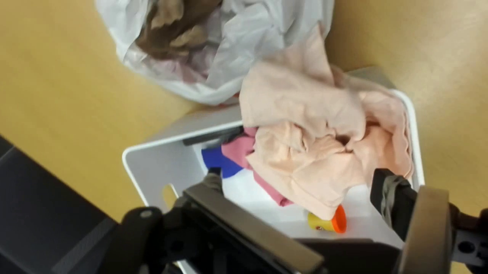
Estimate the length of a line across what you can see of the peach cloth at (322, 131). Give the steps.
Actual span ≈ 16.5 cm
Opposite edges: (273, 186), (368, 81)
Apparent span = √((368 − 273)² + (186 − 81)²) = 142 px
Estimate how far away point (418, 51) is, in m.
0.38
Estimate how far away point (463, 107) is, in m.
0.39
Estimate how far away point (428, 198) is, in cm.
11.3
